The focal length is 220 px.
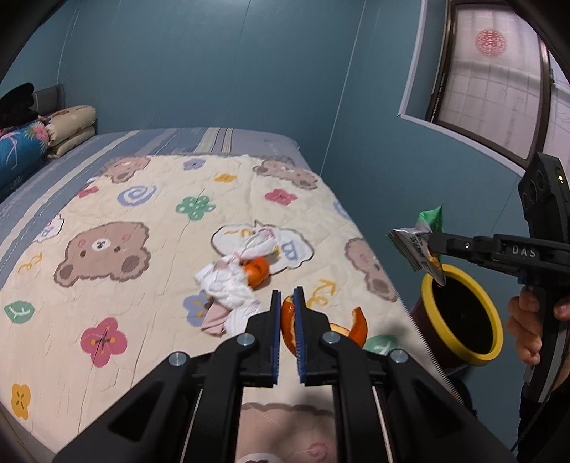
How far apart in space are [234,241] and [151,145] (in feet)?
3.381

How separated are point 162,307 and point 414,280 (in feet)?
2.782

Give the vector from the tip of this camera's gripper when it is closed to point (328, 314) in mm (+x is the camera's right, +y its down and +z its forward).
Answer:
(67, 76, 189)

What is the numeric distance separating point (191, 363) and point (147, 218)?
46.5cm

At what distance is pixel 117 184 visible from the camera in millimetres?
508

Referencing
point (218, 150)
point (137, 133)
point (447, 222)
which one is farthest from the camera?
point (137, 133)

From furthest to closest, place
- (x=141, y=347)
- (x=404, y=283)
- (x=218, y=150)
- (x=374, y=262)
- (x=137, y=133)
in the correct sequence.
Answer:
(x=137, y=133) → (x=218, y=150) → (x=404, y=283) → (x=374, y=262) → (x=141, y=347)

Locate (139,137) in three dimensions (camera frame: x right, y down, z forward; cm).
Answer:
(-98.6, -71.2, 112.0)

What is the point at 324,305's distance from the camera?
1.091 ft

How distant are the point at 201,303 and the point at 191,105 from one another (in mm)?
1640

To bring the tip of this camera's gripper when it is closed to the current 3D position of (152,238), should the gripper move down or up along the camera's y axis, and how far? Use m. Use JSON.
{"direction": "up", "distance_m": 0.044}

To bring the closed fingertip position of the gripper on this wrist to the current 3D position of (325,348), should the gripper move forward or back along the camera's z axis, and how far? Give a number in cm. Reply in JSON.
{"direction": "back", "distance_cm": 5.6}

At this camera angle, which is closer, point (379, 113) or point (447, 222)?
point (447, 222)

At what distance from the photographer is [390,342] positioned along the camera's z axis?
11.19 inches

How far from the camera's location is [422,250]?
0.565 feet

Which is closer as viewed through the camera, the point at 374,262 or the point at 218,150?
the point at 374,262

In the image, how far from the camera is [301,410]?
0.642ft

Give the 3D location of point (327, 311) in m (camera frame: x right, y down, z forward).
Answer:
(0.065, 0.106, 0.324)

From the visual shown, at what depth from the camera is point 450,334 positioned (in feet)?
0.898

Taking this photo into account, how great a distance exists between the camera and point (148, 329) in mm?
243

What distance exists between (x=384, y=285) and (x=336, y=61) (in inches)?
67.35

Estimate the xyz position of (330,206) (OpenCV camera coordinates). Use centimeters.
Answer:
(12.6, -10.1, 59.9)

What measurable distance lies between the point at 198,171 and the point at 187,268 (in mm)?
399

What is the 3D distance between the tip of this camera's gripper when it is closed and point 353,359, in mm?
69

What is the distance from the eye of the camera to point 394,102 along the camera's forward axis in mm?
847

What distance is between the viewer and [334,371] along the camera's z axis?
0.066 m

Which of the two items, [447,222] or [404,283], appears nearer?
[447,222]
